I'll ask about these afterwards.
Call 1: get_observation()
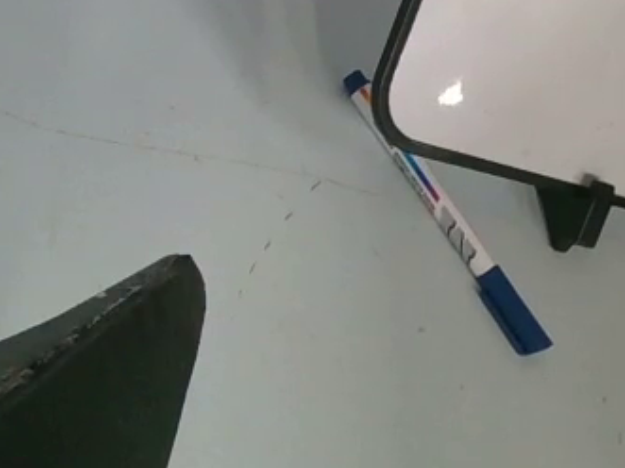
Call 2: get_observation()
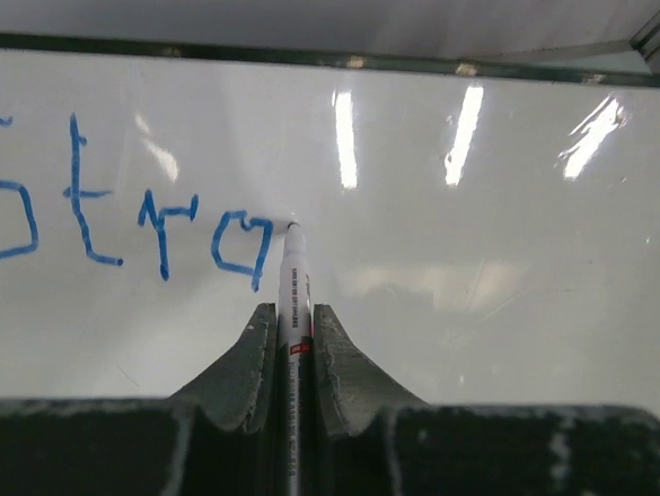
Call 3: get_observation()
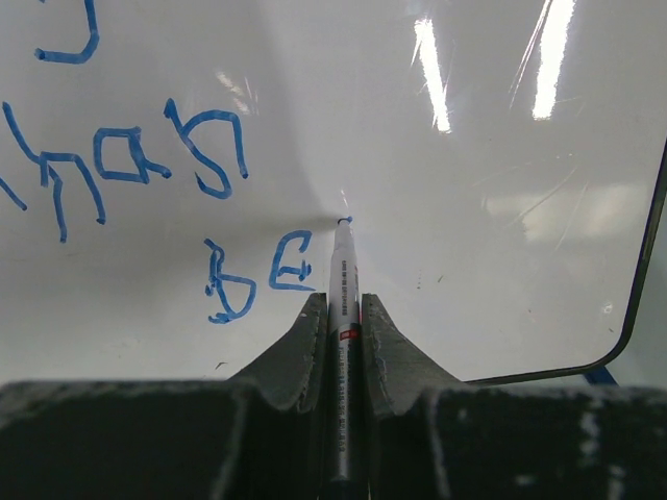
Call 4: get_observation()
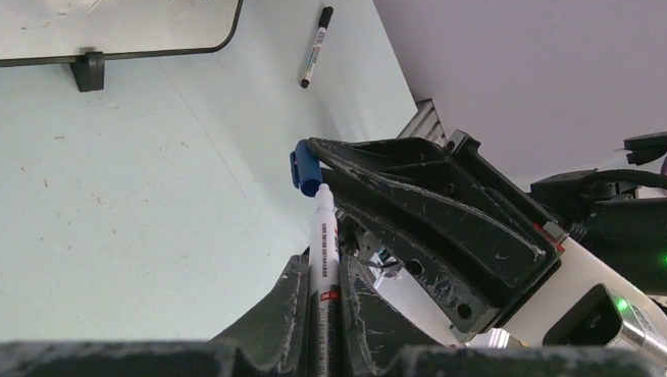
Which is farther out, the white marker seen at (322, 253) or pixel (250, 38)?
pixel (250, 38)

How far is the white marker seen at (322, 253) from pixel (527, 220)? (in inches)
5.3 in

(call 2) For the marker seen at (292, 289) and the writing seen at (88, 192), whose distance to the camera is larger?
the writing

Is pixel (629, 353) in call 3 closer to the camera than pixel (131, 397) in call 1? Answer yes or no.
no

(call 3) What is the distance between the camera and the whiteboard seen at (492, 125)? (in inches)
7.6 in

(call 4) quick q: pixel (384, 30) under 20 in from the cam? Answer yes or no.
no

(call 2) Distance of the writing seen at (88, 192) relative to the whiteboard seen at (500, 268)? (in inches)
7.1 in

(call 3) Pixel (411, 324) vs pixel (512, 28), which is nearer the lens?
pixel (512, 28)

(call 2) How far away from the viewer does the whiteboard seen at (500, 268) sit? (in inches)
9.0 in

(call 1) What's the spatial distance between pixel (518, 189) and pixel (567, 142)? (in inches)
1.6 in

